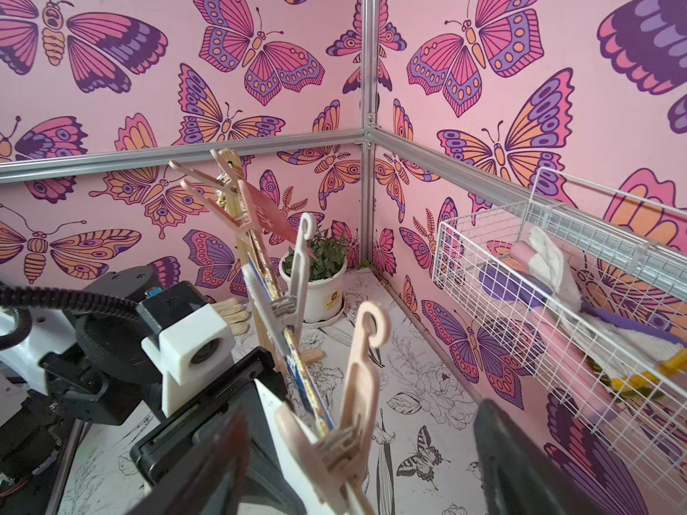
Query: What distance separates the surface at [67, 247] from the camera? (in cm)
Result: About 69.2 cm
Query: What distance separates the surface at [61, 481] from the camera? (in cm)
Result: About 52.3 cm
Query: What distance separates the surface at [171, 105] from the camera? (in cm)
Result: About 63.8 cm
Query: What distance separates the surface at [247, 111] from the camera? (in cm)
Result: About 69.0 cm
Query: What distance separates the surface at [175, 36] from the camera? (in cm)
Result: About 58.9 cm
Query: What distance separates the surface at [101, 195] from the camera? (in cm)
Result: About 66.6 cm
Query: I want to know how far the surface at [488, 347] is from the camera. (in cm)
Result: About 56.5 cm
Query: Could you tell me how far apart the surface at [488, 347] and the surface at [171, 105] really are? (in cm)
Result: About 79.7 cm
